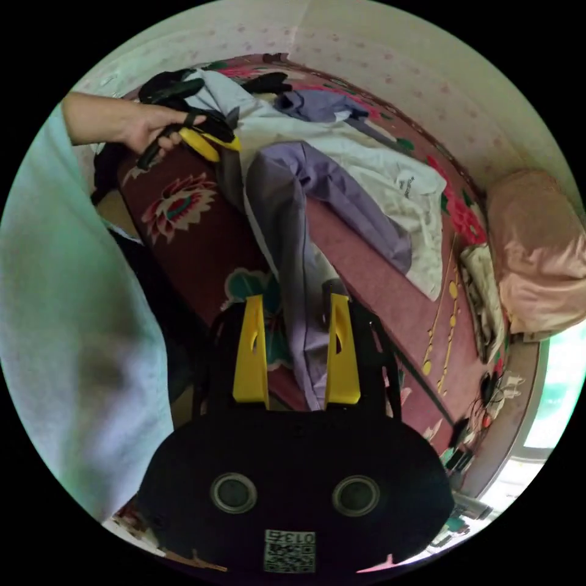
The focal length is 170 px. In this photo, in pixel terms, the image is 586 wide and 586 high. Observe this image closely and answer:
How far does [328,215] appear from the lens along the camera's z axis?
1.032 ft

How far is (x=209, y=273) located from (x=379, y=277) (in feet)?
1.035

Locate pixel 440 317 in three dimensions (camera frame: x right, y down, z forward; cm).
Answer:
(37.5, 4.6, 34.9)

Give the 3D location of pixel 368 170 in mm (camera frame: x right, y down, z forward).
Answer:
(196, -341, 355)

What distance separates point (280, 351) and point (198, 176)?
39.5cm

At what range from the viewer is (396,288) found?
12.79 inches

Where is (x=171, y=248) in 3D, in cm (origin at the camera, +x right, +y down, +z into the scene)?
(-21.8, -9.0, 25.1)

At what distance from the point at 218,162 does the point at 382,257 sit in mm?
400

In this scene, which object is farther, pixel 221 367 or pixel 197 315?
pixel 197 315

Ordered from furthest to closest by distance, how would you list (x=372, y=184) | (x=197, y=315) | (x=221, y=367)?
(x=372, y=184) → (x=197, y=315) → (x=221, y=367)

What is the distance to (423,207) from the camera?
1.252 ft

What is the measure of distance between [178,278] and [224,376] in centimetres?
25.4

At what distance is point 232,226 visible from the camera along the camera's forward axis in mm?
279

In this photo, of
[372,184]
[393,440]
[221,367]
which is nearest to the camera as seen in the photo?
[393,440]

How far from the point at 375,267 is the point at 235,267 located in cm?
26.1

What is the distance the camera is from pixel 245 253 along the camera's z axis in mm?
277

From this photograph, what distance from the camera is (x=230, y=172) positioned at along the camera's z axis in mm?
264

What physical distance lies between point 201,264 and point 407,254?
1.347 feet

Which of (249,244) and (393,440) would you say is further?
(249,244)

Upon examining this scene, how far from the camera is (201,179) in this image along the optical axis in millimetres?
283

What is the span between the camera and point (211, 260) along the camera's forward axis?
26.5 cm

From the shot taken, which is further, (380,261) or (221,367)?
(380,261)

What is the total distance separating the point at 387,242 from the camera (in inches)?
12.42
